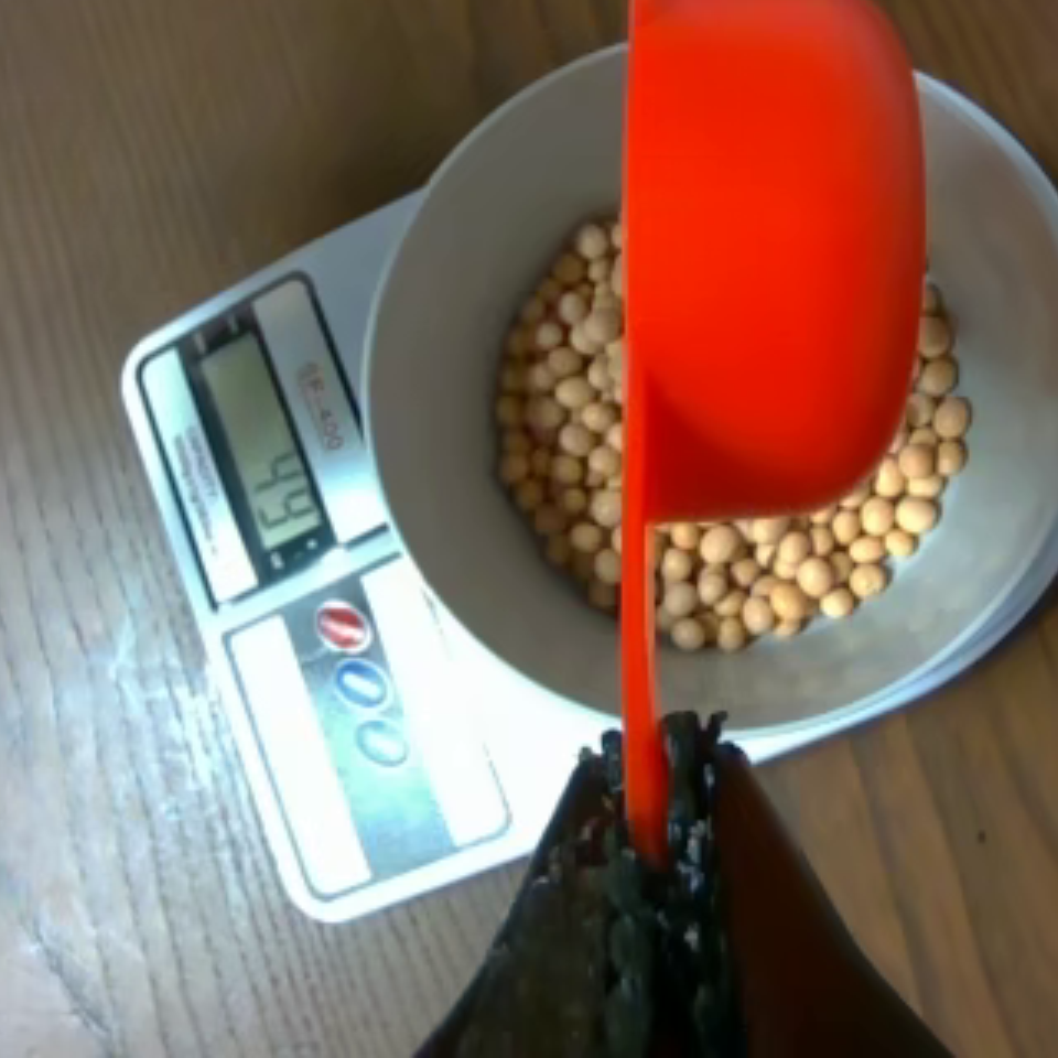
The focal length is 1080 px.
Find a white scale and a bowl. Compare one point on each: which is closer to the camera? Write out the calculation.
White scale: pixel (401, 745), depth ≈ 24.5 cm
Bowl: pixel (527, 180), depth ≈ 20.1 cm
Comparison: 20.1 < 24.5
Closer: bowl
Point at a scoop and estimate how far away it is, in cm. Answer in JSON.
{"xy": [778, 193], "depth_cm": 9.7}
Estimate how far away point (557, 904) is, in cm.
7.4
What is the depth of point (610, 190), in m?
0.215
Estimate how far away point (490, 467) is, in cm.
21.8
